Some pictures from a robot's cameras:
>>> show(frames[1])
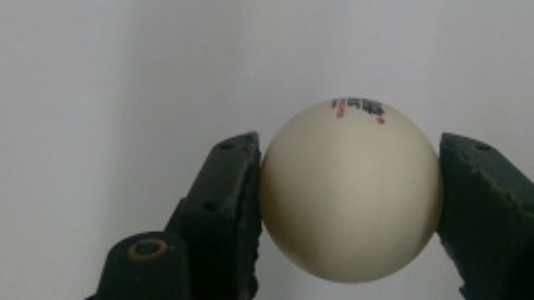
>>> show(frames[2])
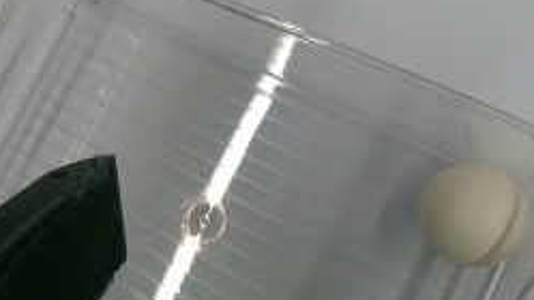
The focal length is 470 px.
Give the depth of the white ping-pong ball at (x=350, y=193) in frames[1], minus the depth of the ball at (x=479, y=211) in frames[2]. -9.2 centimeters.
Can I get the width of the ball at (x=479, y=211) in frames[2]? 4.0 centimeters.
